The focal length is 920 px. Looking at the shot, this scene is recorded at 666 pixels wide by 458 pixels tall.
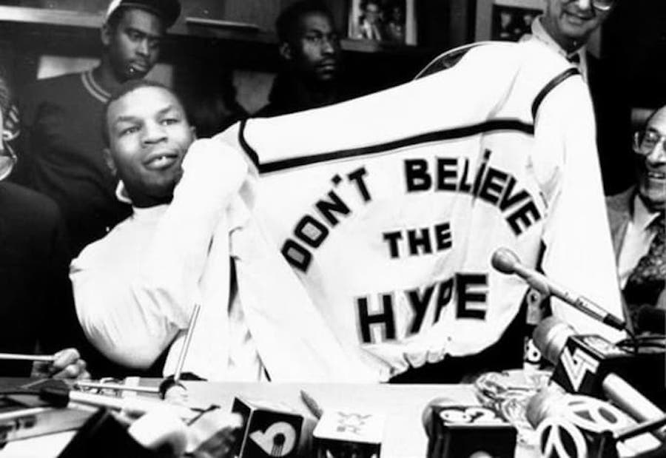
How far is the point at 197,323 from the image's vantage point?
2.12m

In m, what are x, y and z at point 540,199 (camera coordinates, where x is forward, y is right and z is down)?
(2.27, 0.51, -0.07)

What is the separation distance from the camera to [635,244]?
90.7 inches

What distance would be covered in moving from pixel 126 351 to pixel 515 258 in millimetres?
915

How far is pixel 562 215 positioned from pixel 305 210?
637 mm

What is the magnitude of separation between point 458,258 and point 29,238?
101 cm

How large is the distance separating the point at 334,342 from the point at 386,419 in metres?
0.26

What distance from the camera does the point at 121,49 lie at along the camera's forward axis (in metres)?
2.08

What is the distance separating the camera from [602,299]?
7.42ft

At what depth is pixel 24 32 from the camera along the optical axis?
6.69ft

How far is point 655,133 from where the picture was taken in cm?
231

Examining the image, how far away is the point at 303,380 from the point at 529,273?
1.96 feet

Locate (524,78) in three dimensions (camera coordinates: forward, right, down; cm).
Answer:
(227, 47, -37)

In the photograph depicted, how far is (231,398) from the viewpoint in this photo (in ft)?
6.82

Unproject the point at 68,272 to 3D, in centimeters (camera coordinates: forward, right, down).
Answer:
(208, -60, 10)

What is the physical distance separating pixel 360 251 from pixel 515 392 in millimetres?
497

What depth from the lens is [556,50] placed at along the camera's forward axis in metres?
2.30

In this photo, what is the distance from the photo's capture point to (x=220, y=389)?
2119mm
